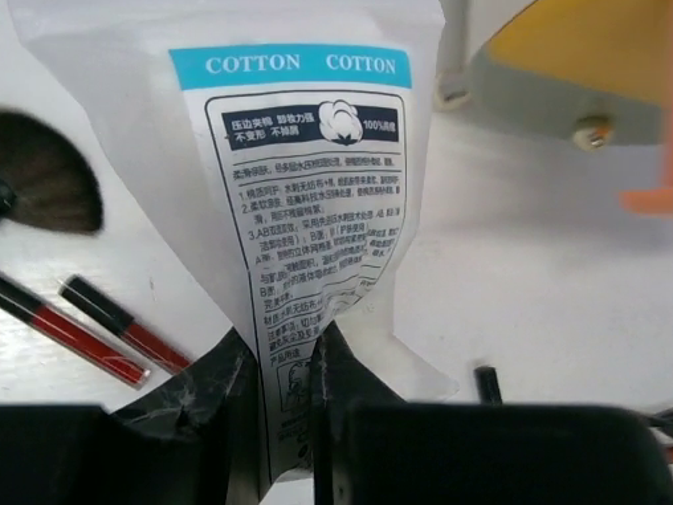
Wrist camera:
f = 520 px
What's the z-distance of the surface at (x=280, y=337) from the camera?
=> 0.115 m.
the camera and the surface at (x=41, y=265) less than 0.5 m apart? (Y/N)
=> Y.
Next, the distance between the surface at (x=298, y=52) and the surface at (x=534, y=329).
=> 0.323 m.
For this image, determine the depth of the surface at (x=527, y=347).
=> 0.380 m.
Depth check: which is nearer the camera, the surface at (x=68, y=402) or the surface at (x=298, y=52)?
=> The surface at (x=298, y=52).
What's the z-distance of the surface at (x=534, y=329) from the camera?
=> 0.384 m.
